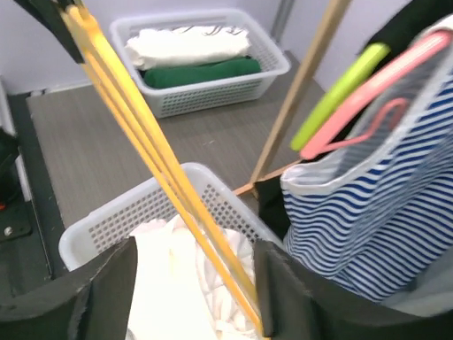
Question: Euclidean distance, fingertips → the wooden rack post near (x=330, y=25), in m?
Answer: Approx. 0.371 metres

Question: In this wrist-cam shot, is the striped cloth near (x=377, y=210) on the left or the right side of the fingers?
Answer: Right

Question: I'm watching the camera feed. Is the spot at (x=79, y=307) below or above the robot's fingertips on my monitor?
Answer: Below

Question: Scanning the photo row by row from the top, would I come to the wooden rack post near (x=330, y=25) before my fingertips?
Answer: Yes

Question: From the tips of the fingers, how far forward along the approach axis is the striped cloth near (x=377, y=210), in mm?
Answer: Approx. 122 millimetres

